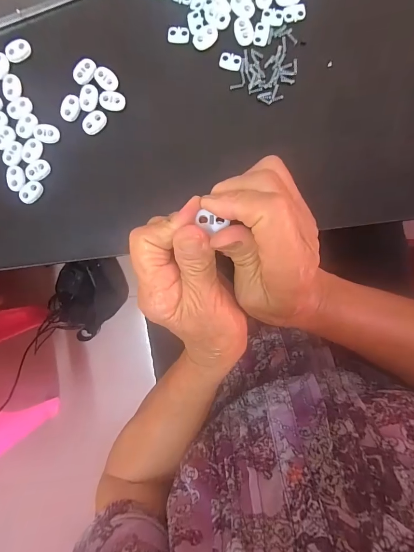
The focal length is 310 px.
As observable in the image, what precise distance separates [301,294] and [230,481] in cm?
15.1

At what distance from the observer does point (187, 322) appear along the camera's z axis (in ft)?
0.631

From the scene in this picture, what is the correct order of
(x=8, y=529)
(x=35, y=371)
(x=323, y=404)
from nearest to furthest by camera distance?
(x=323, y=404) < (x=35, y=371) < (x=8, y=529)

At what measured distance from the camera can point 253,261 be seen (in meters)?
0.190

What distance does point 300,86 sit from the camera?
272 millimetres

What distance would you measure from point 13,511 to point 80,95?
7.099 ft

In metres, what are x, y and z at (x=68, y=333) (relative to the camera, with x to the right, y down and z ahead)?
(-0.456, 0.190, 1.030)

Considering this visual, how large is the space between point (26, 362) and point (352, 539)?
0.986 m

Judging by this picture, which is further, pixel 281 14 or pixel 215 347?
pixel 281 14

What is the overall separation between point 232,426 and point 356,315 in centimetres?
13.7

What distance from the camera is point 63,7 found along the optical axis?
27.5 cm

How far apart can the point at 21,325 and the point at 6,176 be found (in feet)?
2.526

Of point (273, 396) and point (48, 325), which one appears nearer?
point (273, 396)

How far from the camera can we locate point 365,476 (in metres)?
0.199

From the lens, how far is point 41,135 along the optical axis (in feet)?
0.917

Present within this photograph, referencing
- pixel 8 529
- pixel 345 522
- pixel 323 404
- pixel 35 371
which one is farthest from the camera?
pixel 8 529

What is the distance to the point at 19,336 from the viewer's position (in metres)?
0.899

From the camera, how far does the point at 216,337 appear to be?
0.202 m

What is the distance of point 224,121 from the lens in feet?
0.929

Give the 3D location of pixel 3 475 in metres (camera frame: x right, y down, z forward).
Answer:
(-1.060, 1.038, 1.629)

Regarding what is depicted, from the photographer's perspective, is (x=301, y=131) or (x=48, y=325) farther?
(x=48, y=325)

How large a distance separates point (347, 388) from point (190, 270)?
0.584 ft

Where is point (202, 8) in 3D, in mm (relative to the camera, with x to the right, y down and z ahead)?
(-4, -230, 270)
